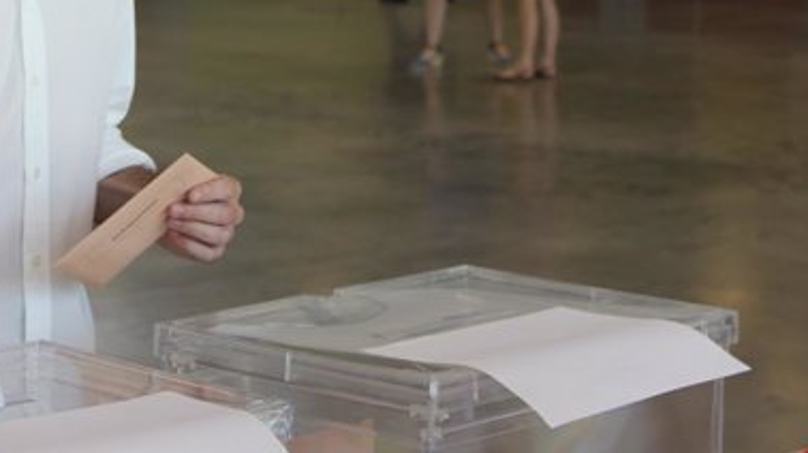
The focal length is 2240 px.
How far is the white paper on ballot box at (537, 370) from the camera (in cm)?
220.9
